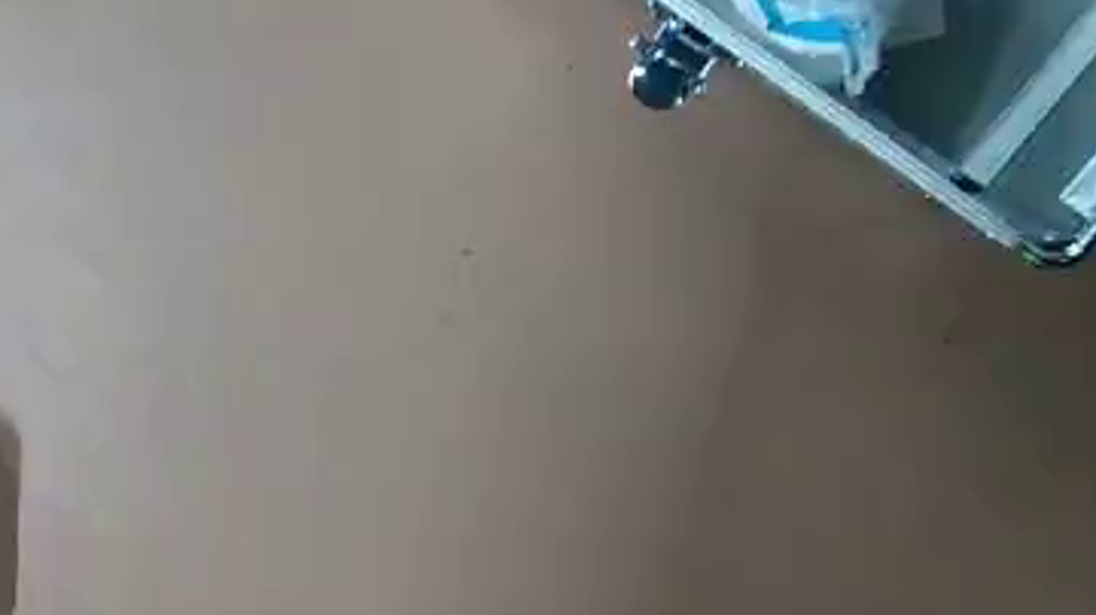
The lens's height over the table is 470 millimeters.
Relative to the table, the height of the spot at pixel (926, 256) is 0 millimeters.
